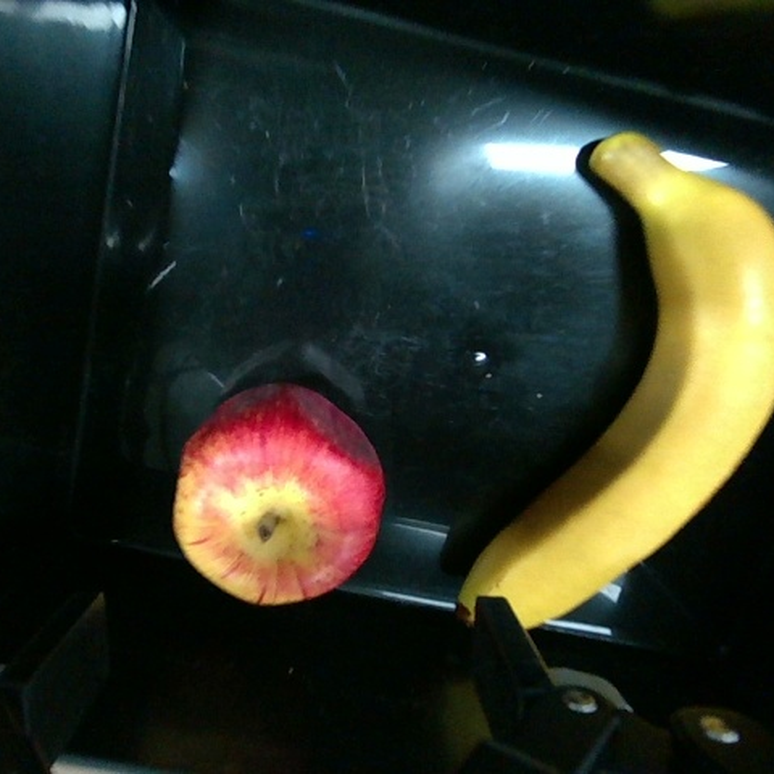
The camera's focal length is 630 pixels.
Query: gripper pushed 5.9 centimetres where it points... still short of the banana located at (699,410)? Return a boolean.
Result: false
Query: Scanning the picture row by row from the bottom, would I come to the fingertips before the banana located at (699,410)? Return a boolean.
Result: true
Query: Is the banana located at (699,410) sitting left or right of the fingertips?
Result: right
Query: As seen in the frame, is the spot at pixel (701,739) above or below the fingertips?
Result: below
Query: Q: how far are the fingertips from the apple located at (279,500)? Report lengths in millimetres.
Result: ~39 millimetres
